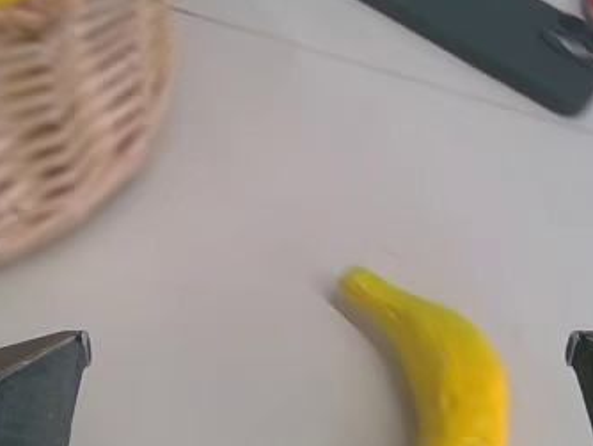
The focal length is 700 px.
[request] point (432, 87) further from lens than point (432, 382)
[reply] Yes.
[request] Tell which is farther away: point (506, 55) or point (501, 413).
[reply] point (506, 55)
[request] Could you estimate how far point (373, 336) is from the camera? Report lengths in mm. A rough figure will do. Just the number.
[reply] 244
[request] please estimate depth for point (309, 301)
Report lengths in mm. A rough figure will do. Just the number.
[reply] 251
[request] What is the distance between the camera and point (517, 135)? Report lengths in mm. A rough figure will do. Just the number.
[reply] 331
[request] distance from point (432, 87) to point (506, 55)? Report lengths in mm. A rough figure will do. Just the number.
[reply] 43
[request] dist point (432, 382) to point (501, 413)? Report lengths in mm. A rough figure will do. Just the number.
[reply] 22
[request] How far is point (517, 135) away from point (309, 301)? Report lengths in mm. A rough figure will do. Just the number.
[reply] 144
